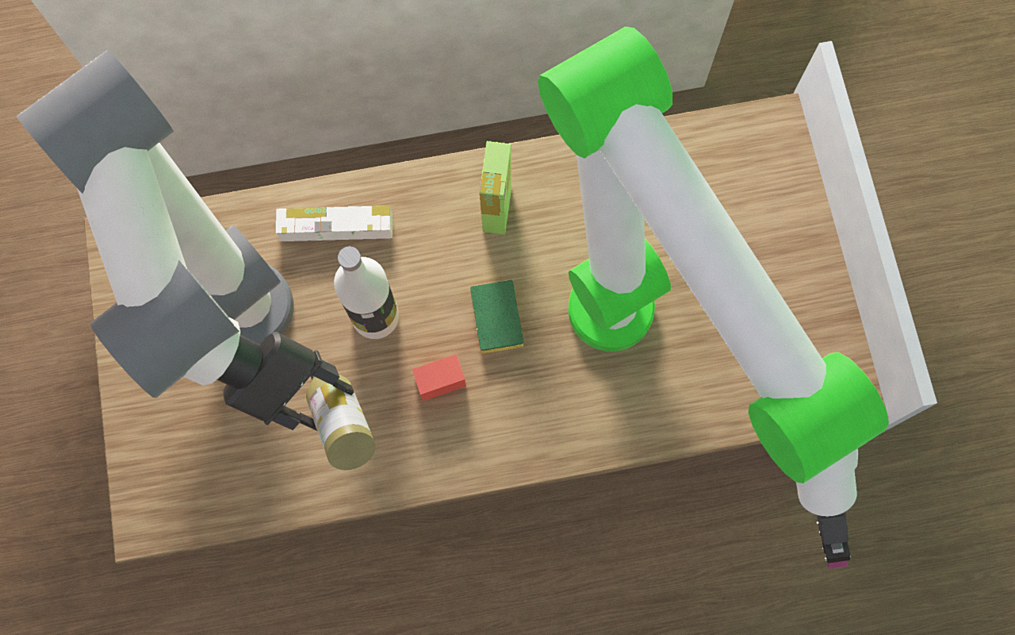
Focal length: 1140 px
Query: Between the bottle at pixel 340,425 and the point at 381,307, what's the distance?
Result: 0.35 m or so.
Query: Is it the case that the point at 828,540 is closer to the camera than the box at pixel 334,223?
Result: Yes.
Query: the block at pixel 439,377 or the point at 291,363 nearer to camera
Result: Should be the point at 291,363.
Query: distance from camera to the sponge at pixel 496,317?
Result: Approximately 1.80 m.
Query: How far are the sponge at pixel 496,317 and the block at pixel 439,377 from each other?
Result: roughly 0.14 m
